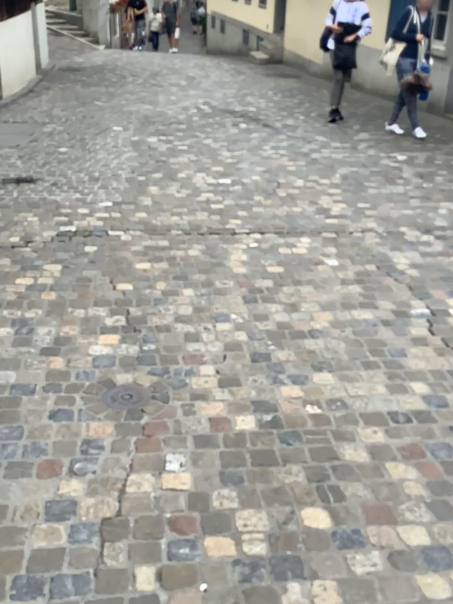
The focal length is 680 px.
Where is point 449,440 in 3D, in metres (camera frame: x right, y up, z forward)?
(0.84, -0.52, 2.51)

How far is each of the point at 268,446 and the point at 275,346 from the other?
0.75 meters

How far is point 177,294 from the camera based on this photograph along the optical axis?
3591 millimetres

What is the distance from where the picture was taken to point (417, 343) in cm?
319

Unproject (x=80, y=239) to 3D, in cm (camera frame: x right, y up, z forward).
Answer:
(-91, 39, 427)

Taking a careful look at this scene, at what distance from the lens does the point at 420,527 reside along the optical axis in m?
2.09

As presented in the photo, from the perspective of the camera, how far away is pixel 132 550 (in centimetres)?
194

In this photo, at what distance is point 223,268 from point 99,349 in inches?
45.3

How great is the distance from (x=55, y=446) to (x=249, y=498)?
713 millimetres

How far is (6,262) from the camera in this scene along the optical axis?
3.90 metres

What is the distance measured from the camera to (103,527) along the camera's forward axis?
6.63 ft

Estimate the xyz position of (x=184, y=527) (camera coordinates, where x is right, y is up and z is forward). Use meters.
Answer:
(-0.13, -0.69, 2.04)

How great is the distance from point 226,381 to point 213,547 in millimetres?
921

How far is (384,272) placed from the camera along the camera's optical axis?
399 cm

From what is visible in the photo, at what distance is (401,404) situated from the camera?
8.91 ft

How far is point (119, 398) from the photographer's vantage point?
2.66m
